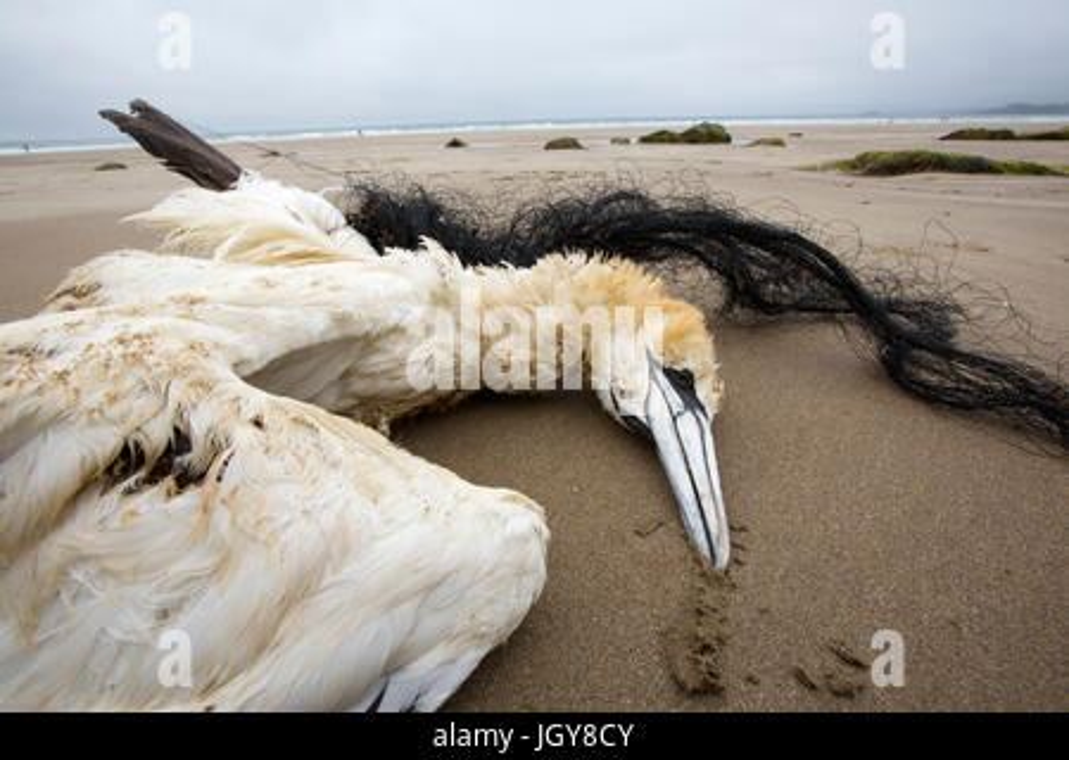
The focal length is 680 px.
Q: What is the longest dimension of the seaweed clump at (x=932, y=165)? A rough figure will do.
A: I make the seaweed clump at (x=932, y=165) about 1.3 metres.
Q: Report the depth value at the seaweed clump at (x=932, y=165). A rough figure will do.
A: I'd say 3.5 metres.
